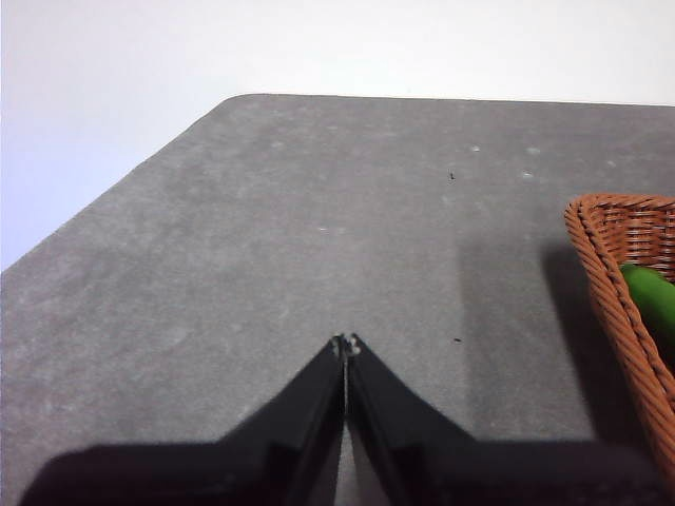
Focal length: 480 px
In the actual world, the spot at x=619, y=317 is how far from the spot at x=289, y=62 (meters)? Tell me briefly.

Straight line: 0.613 meters.

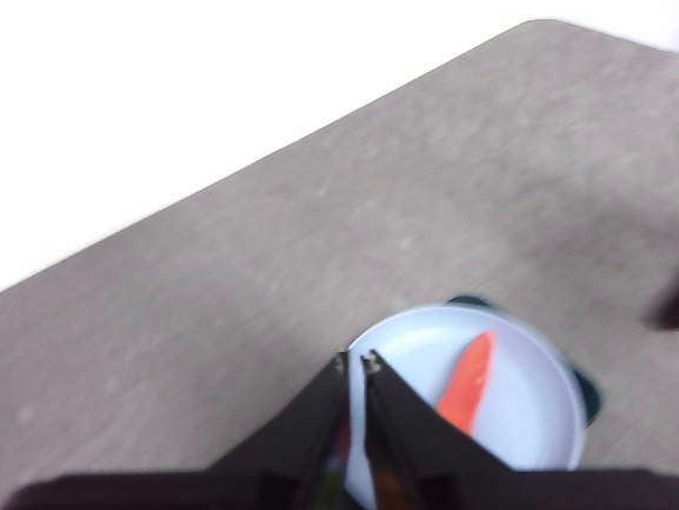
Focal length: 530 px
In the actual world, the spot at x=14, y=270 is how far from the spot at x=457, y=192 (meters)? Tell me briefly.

Straight line: 0.512 meters.

